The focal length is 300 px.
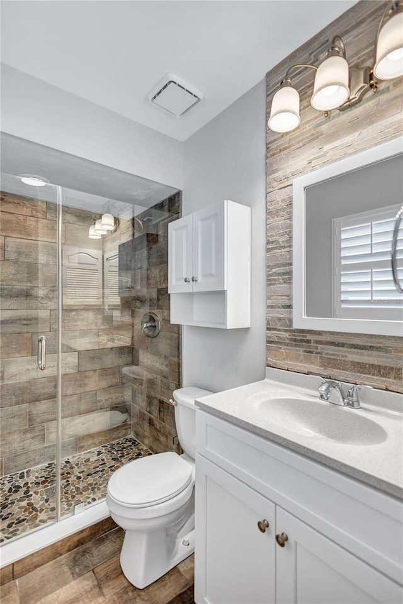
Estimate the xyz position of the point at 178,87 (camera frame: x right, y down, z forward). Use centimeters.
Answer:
(-12, -117, 162)

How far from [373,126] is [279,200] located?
18.2 inches

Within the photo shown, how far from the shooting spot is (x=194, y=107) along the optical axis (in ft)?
5.83

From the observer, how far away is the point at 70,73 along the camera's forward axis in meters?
1.55

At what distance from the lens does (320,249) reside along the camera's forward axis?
4.26 feet

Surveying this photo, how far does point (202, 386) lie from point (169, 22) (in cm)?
187

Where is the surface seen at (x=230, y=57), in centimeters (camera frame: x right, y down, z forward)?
(14, -119, 145)

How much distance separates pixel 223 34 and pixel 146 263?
4.36ft

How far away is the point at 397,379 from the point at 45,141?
199 centimetres

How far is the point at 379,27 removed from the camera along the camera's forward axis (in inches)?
40.3

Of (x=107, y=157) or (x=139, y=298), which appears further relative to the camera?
(x=139, y=298)

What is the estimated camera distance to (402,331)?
3.39 ft

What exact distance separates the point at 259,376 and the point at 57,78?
190cm

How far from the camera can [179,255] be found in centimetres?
186

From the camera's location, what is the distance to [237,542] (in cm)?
101

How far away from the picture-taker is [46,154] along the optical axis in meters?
1.64

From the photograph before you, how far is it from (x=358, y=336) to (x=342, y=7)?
1.33 meters

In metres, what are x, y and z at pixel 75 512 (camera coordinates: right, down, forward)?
(-0.70, 1.17, 1.66)

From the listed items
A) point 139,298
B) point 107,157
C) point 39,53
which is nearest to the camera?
point 39,53

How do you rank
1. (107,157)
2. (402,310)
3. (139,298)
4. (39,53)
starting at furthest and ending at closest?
(139,298), (107,157), (39,53), (402,310)

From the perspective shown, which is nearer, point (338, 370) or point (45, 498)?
point (338, 370)

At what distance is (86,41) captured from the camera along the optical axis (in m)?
1.37

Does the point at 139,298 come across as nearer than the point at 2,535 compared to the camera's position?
No
